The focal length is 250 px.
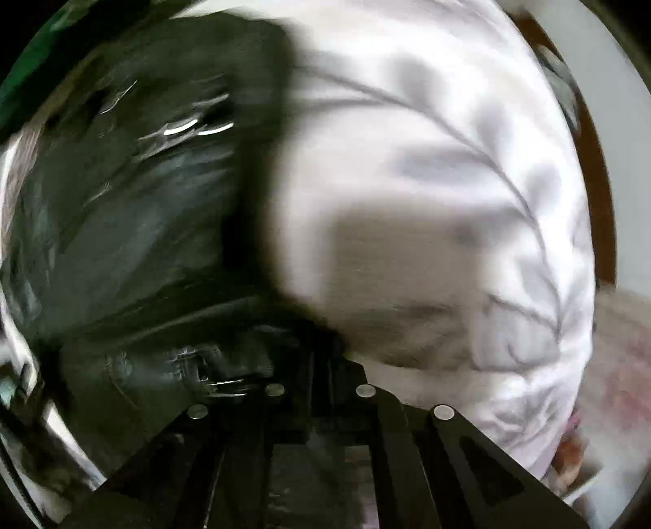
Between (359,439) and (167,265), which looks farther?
(167,265)

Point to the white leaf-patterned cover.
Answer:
[447,183]

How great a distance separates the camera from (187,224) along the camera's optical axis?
0.465 ft

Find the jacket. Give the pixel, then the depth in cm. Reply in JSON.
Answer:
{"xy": [134, 228], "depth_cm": 13.3}

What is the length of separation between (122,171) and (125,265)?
67mm

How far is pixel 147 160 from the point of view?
0.427 feet

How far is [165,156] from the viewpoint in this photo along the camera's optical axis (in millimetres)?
131

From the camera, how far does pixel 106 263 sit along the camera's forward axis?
0.130 m

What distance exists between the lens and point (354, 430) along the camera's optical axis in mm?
66

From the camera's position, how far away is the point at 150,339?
13.9 cm

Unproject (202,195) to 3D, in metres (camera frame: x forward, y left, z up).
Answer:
(0.140, 0.075, 0.052)

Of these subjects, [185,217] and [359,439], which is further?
[185,217]

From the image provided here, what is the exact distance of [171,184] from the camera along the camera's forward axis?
135 mm

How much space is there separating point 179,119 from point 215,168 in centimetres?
5.0

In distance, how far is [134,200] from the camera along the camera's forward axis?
0.429 ft

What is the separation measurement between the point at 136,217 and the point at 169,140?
57 millimetres

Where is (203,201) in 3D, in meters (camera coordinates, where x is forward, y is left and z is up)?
(0.141, 0.074, 0.048)

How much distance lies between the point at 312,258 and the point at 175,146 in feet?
0.401
